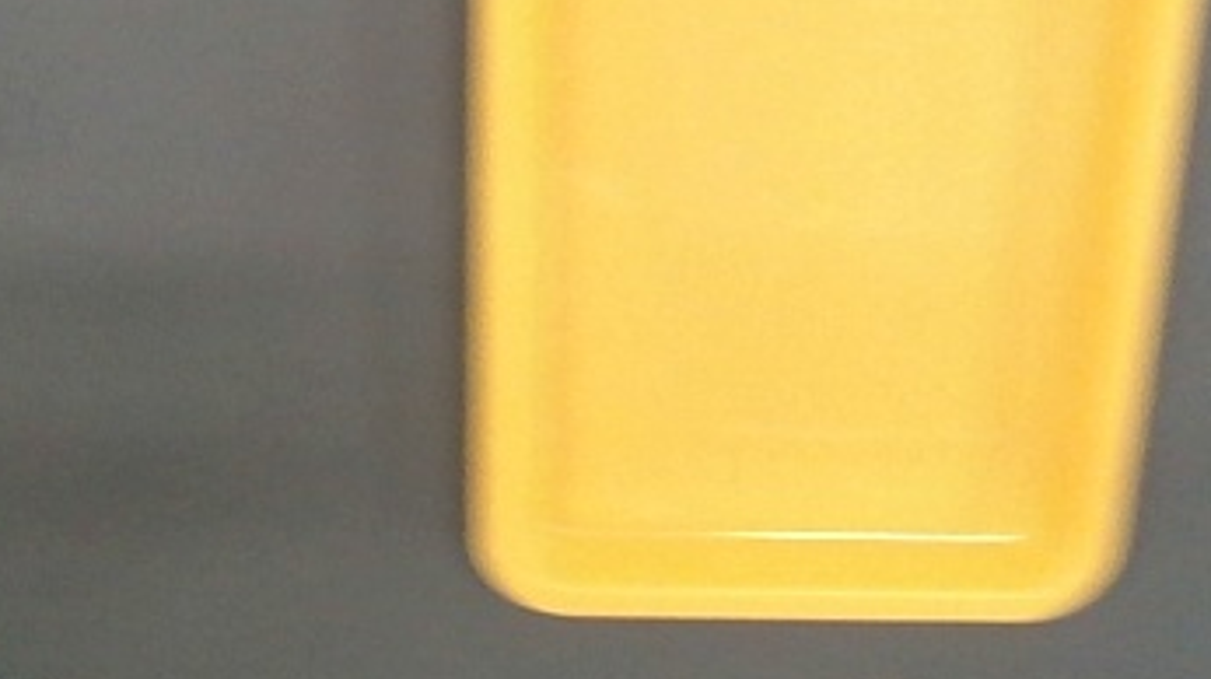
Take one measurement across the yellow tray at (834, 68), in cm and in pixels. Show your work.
Real size ≈ 26.8 cm
Edge pixels: (474, 198), (1170, 214)
Size in pixels = √((1170 − 474)² + (214 − 198)²) = 696 px
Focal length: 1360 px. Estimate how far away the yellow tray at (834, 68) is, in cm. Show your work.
Distance = focal length × real size ÷ size in pixels = 1360 × 26.8 ÷ 696 = 52.4 cm
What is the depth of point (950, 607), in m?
0.571
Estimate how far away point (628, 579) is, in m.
0.575
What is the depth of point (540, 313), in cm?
55.5
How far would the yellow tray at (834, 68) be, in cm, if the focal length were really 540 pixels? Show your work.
Distance = focal length × real size ÷ size in pixels = 540 × 26.8 ÷ 696 = 20.8 cm
